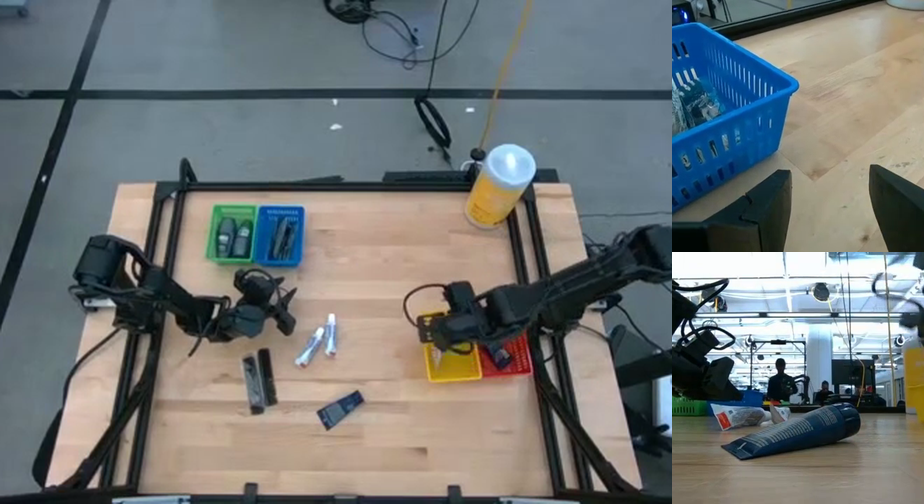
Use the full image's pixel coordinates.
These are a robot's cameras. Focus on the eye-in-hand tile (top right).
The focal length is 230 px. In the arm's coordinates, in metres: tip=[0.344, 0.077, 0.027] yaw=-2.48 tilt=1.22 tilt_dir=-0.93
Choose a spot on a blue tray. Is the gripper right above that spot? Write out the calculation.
Blue tray: at (683, 137)
Going straight down, the gripper lands at: (821, 214)
Offset right in the image: about -0.068 m
Offset up in the image: about 0.010 m
Image right, in the arm's axes = (cos(yaw), sin(yaw)) = (cos(-2.48), sin(-2.48)) = (-0.789, -0.614)
Image up, in the arm's axes = (-sin(yaw), cos(yaw)) = (0.614, -0.789)
Move = offset right * image right + offset up * image up = -0.068 * (-0.789, -0.614) + 0.010 * (0.614, -0.789) = (0.060, 0.034) m
New position = tip + move = (0.344, 0.077) + (0.060, 0.034) = (0.404, 0.111) m
Length of the move = sqrt(0.060^2 + 0.034^2) = 0.069 m
Lined up (within 0.02 m)? 0.069 >= 0.02, so no
